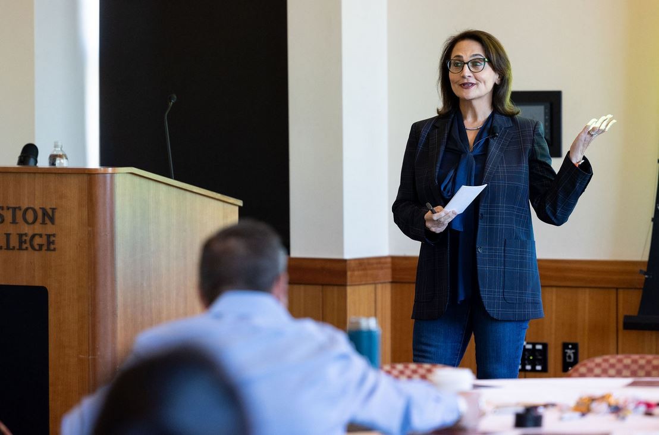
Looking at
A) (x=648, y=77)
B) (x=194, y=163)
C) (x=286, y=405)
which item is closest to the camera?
(x=286, y=405)

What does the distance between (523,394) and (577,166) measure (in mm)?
2107

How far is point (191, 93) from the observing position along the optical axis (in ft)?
35.6

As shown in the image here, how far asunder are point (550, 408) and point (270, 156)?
6915 mm

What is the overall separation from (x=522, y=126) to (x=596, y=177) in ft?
10.6

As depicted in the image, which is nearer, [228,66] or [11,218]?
[11,218]

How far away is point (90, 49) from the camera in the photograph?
38.5 ft

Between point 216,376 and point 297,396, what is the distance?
2.71 feet

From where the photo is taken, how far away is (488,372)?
5875 millimetres

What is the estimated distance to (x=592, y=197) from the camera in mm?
9328

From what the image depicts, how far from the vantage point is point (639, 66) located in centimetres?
915

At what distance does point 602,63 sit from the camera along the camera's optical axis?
9.27 m

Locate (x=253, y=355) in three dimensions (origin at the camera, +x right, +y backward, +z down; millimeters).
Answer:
(-108, -2379, 197)

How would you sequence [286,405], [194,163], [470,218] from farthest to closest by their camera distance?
[194,163], [470,218], [286,405]

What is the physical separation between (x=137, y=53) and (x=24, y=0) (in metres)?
0.83

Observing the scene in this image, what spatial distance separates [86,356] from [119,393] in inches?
181

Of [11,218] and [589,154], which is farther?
[589,154]

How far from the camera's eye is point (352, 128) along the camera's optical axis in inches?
381

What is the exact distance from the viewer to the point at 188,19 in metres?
10.9

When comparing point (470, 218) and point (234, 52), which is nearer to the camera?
point (470, 218)

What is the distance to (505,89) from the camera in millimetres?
6277

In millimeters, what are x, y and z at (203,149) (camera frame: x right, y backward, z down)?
(-818, -10766, -443)

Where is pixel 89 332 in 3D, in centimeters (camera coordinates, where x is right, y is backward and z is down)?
(-89, -618, 43)
